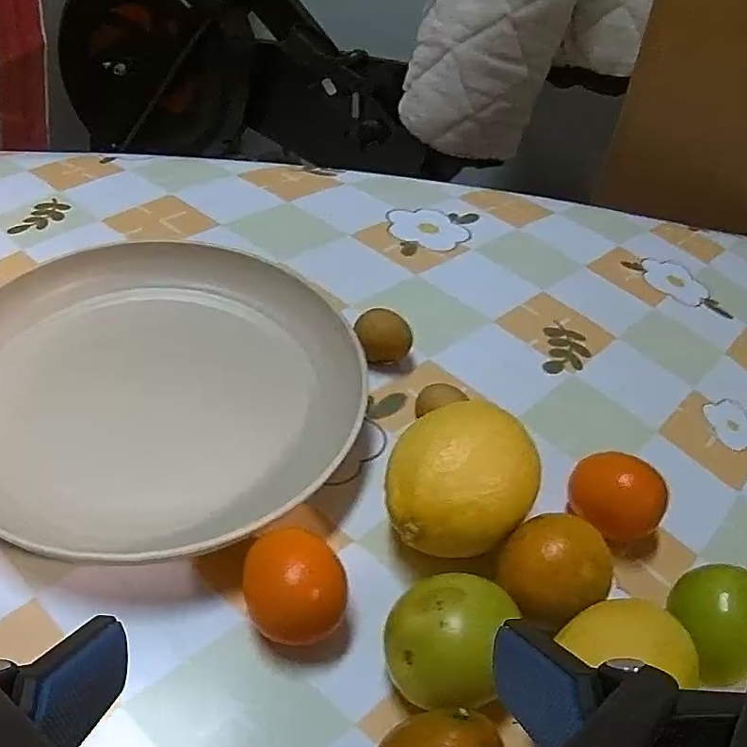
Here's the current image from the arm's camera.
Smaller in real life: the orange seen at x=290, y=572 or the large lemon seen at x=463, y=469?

orange

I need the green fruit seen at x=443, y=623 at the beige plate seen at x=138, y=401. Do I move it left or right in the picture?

left

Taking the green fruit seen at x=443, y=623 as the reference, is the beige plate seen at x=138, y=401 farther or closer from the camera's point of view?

farther

